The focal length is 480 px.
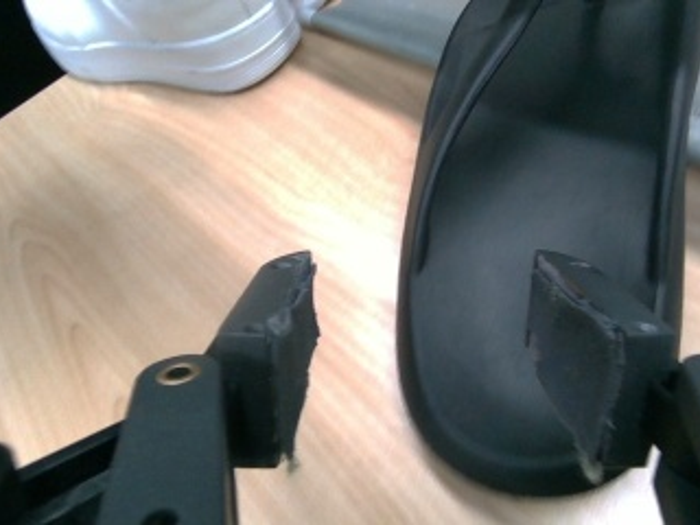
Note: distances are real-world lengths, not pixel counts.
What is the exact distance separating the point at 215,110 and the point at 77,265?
0.130 metres

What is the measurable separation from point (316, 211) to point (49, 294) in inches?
6.14

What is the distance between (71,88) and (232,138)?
0.651 feet

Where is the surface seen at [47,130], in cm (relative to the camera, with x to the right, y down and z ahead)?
(-22.9, -10.1, 37.6)

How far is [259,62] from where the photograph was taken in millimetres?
314

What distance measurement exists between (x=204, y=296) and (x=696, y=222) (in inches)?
8.60

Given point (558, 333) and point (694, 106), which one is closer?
point (558, 333)

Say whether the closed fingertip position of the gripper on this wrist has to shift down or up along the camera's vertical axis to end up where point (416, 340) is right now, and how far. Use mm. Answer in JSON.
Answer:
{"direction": "down", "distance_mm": 19}

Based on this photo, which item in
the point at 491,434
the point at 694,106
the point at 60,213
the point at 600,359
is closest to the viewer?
the point at 600,359

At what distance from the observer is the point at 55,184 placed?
1.083 ft

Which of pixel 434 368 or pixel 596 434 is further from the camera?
pixel 434 368

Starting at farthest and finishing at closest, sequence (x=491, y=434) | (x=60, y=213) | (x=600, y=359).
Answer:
(x=60, y=213), (x=491, y=434), (x=600, y=359)

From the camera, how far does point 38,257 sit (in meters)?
0.291

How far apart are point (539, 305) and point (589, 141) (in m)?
0.129

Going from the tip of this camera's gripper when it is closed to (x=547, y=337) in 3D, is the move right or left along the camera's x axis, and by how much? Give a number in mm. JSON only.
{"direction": "right", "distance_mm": 22}

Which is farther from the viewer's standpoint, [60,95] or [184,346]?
[60,95]

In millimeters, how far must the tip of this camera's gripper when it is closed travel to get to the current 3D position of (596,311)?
44

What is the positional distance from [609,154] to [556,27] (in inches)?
2.64

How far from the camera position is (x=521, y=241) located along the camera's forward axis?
17.8 cm

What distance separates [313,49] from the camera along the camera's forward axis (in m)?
0.330

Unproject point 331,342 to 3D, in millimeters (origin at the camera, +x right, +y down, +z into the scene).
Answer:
(-7, 33, 200)

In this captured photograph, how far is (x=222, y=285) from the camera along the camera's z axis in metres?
0.236

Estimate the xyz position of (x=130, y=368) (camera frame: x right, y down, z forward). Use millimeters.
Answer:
(-100, 49, 225)

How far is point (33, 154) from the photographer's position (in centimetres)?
36.2

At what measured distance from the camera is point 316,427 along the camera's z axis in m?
0.182

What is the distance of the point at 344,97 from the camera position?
290 mm

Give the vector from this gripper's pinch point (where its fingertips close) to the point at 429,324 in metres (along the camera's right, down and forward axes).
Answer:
(0.012, 0.014, 0.057)
